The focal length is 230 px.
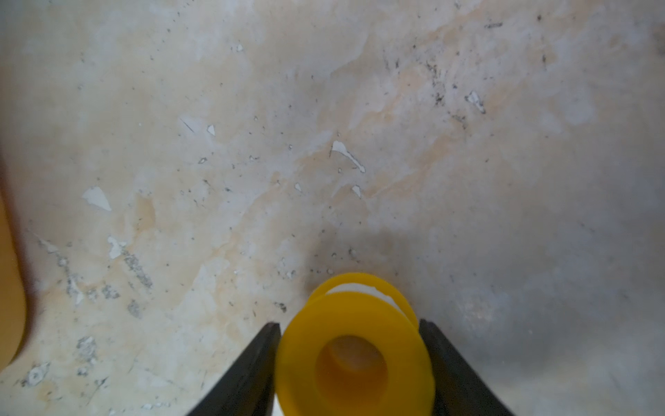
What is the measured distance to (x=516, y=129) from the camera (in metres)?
0.107

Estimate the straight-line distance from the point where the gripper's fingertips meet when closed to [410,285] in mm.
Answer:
39

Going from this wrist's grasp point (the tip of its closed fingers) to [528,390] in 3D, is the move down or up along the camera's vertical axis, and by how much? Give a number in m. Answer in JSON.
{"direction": "down", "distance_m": 0.027}

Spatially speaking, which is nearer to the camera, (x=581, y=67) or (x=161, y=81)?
(x=581, y=67)

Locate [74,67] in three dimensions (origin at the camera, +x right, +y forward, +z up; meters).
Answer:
(-0.156, 0.137, 0.074)

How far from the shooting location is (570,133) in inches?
4.09

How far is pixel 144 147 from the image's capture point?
13.0cm

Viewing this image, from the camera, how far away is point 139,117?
131 millimetres

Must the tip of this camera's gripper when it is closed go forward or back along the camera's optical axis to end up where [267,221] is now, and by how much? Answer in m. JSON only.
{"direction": "forward", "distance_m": 0.025}

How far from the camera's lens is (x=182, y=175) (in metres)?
0.126

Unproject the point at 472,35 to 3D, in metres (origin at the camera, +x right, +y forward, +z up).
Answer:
(0.062, 0.110, 0.074)

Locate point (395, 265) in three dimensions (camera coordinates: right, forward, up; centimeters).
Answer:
(2.6, 11.2, -2.8)

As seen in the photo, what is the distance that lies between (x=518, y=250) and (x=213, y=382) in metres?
0.162

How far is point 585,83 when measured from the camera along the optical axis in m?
0.103

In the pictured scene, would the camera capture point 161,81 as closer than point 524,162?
No

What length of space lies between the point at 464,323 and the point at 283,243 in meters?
0.093

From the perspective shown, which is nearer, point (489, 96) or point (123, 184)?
point (489, 96)

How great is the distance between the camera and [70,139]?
13.6 cm

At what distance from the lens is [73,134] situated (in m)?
0.136

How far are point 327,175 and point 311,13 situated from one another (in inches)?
3.09

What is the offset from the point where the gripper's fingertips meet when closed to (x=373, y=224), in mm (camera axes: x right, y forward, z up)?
(16, 18, 41)

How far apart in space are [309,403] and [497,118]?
131 millimetres

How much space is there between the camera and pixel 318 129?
0.118m

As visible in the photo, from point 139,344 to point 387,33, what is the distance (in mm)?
201

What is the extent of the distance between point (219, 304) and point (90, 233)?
3.41 inches
